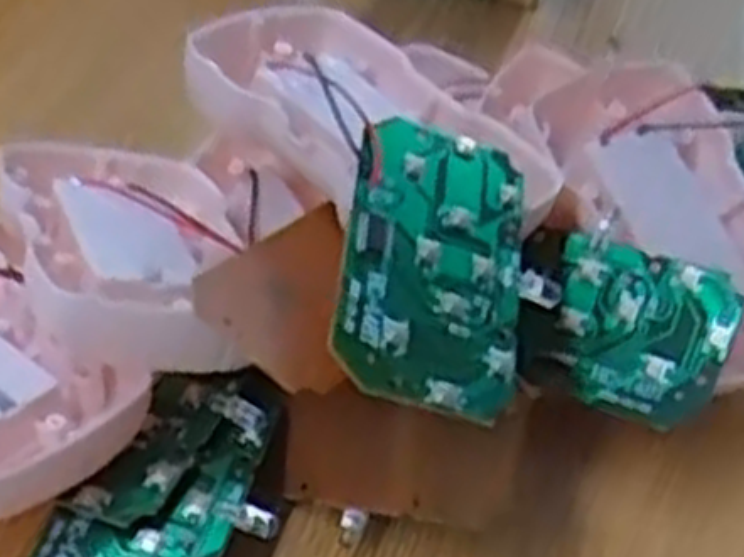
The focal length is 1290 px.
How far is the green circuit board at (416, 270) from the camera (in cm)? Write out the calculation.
Endpoints: (454, 135), (418, 408)
Real span ≈ 5.7 cm
Apparent span = √((454 - 418)² + (408 - 135)²) = 275 px
Distance = focal length × real span / apparent span = 1290 × 5.7 / 275 = 26.7 cm
